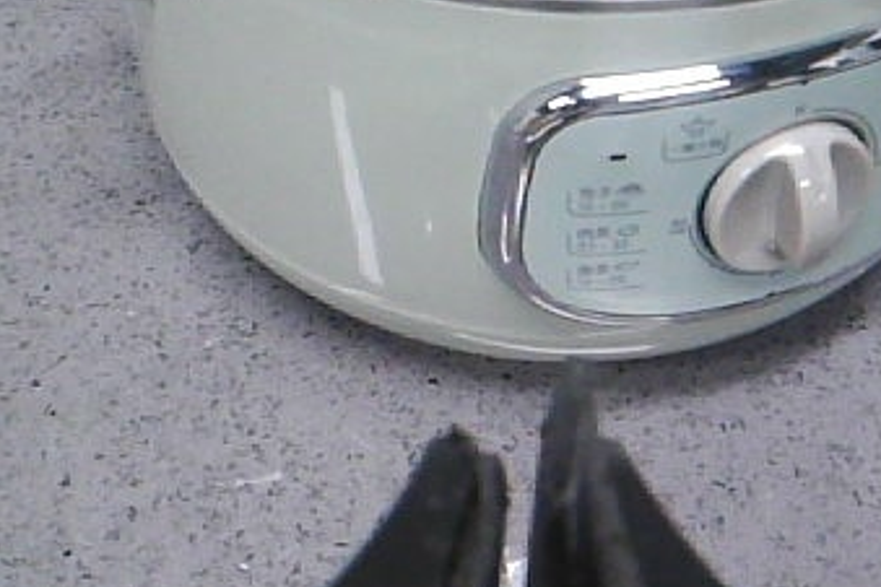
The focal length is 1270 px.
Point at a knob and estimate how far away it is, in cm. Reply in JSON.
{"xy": [780, 203], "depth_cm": 26.5}
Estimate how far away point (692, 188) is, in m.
0.260
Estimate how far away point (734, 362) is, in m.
0.341
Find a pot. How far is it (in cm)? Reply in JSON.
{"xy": [497, 151], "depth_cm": 25.6}
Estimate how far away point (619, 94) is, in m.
0.245
